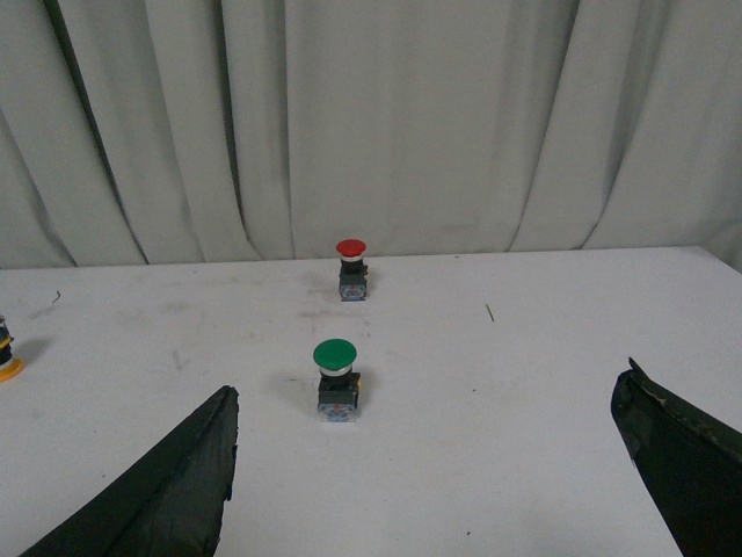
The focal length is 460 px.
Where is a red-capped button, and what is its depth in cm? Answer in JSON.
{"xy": [349, 248], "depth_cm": 58.1}
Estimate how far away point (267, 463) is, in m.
0.392
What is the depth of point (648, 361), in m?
0.495
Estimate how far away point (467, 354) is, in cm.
51.1
